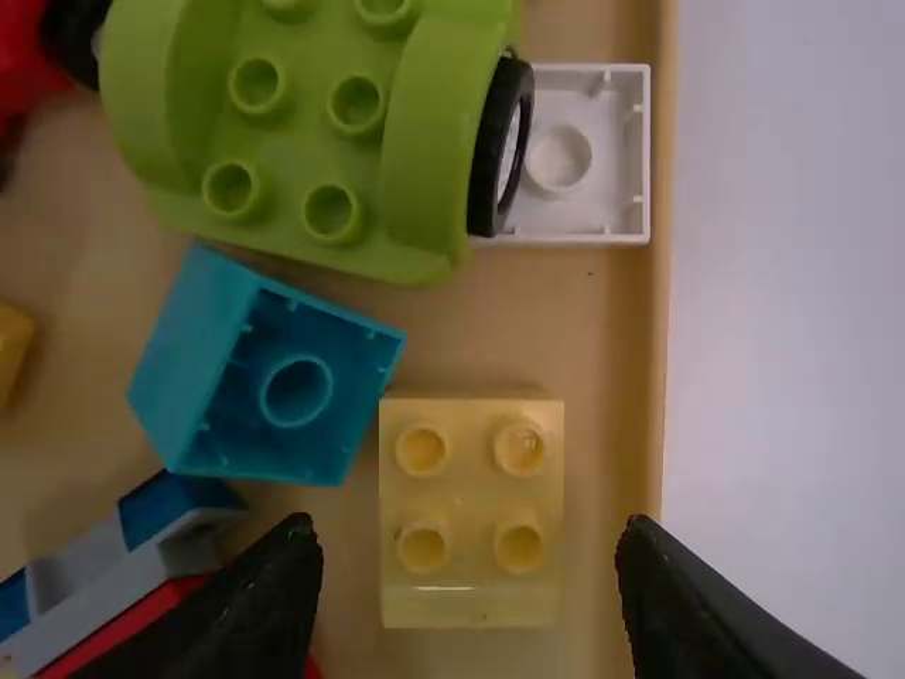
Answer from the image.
> The pale yellow block at 473,488 — how wide is it in reality? I need it in inches.
About 1.3 inches, judging by the image.
> teleop here, will the teal block at 195,369 fit between the pads at 3 inches open? Reply YES or NO.
YES.
> What distance is the teal block at 195,369 from the camera at? I need it in inches.
3.4 inches, roughly.
